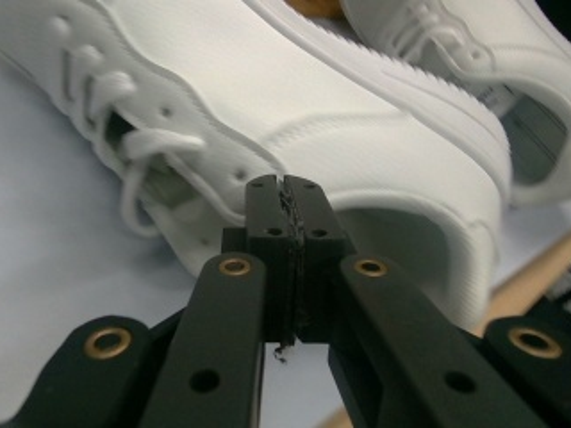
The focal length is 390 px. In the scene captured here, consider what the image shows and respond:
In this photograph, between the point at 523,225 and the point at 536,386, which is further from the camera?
the point at 523,225

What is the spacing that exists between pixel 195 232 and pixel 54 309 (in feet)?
0.20

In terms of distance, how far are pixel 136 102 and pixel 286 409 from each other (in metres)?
0.12

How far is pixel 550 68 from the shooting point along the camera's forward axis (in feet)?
0.86

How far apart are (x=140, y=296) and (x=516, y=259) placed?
9.64 inches

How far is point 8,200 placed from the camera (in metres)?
0.15

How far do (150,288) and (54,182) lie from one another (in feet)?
0.22

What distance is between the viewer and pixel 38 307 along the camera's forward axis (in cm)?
13.6

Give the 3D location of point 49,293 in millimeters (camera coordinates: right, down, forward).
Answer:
(-90, 30, 141)

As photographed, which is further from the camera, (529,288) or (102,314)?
(529,288)

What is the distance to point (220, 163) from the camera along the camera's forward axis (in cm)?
11.5

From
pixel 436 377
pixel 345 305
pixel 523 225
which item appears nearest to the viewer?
pixel 436 377

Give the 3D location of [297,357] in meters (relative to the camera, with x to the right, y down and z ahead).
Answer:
(0.005, 0.061, 0.166)

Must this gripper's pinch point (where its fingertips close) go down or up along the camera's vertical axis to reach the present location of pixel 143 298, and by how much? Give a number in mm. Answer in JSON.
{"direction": "down", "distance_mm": 27}

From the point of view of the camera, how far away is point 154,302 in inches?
6.13

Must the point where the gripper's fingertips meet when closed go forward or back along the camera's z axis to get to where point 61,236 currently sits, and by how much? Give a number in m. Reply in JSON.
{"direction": "forward", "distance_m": 0.041}

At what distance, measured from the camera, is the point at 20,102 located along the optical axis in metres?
0.19

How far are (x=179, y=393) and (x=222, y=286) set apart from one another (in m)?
0.02

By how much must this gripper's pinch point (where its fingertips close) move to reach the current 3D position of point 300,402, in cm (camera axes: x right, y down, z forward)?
(0.5, 6.8, 4.1)

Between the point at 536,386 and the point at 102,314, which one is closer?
the point at 536,386

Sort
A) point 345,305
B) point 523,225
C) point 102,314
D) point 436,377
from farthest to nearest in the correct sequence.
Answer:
point 523,225 → point 102,314 → point 345,305 → point 436,377

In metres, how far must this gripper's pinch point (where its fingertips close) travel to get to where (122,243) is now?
0.09

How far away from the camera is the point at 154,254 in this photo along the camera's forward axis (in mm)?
168

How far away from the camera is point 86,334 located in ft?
0.19

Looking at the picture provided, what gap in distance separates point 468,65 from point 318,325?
24.4 centimetres

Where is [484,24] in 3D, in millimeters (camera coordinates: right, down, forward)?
(136, -131, 276)

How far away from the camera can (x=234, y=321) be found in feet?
0.20
